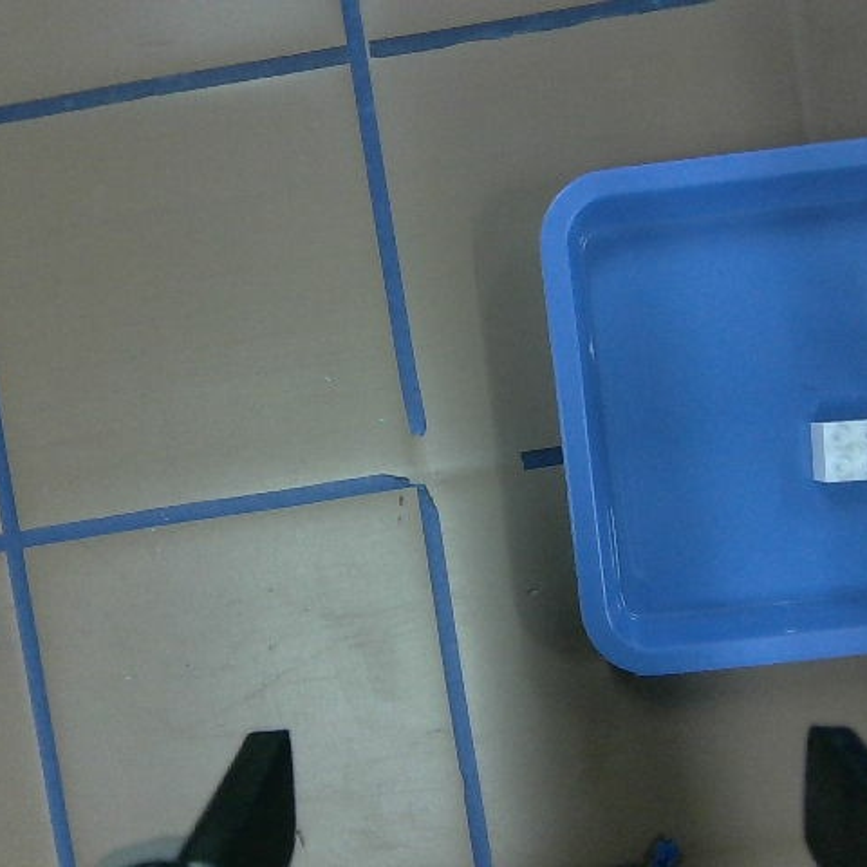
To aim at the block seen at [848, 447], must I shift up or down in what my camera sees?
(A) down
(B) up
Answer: B
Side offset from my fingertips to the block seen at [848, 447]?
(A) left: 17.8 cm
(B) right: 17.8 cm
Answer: B
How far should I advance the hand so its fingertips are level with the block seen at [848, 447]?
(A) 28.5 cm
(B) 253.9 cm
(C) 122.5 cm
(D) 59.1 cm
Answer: A
